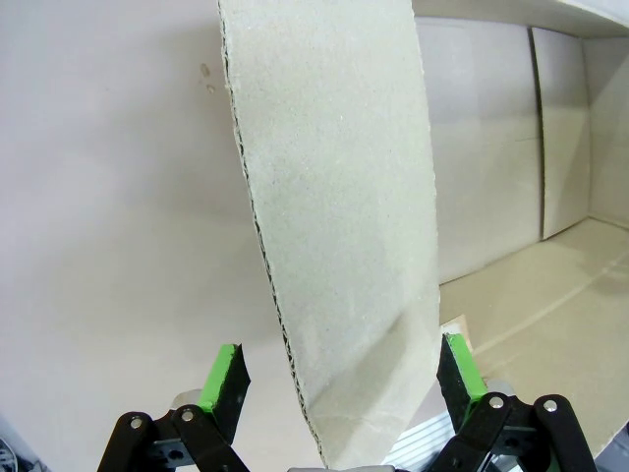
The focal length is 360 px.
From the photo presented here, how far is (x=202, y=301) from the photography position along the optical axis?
270 mm

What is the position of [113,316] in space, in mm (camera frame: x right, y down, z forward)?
(-161, 60, 250)

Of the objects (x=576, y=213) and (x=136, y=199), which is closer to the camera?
(x=136, y=199)

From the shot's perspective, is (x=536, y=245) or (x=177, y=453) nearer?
(x=177, y=453)

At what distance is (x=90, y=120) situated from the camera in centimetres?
20.6

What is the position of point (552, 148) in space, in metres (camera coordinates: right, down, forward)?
(0.268, -0.104, 0.331)

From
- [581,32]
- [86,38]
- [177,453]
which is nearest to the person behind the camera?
[177,453]

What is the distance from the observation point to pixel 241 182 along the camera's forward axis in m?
0.252

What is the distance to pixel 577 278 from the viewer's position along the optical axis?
276mm

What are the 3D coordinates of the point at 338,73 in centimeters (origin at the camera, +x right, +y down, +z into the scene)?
(0.8, -6.0, 11.8)

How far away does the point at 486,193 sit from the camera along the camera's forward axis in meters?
0.319

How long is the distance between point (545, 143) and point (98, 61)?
0.425m

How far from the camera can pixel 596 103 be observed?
32.8 centimetres

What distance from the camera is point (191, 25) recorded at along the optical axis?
0.207 meters

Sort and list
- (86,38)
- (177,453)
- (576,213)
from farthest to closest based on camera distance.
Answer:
(576,213), (86,38), (177,453)

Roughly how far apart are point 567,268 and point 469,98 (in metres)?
0.195

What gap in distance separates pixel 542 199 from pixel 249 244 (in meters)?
0.322

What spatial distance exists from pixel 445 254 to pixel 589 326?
0.152 meters

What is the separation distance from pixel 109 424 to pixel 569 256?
1.648 ft

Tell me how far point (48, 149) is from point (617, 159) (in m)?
0.588

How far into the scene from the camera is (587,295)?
0.248 m

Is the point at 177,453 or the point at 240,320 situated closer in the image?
the point at 177,453

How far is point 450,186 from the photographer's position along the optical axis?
30.4 centimetres
